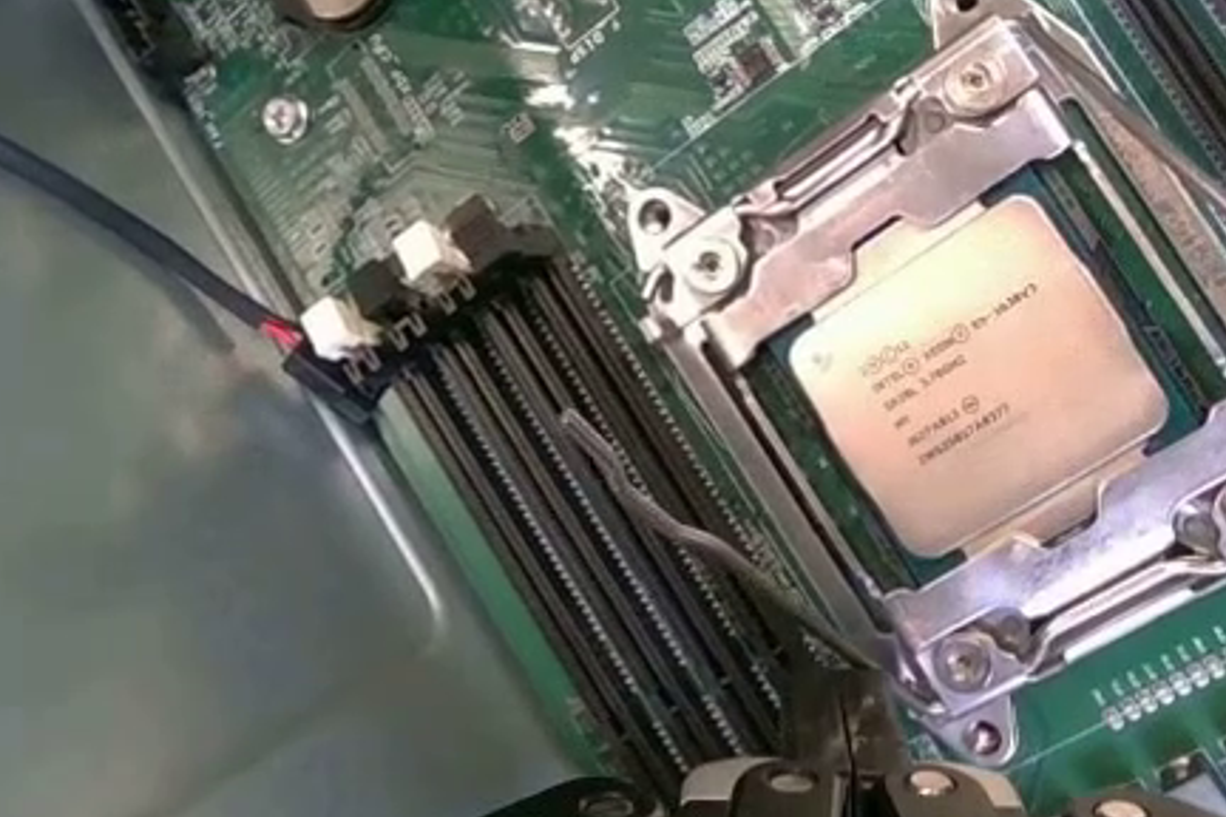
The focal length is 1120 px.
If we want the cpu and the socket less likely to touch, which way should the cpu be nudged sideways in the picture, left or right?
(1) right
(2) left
(1) right

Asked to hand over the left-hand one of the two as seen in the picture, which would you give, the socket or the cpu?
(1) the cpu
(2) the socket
(2) the socket

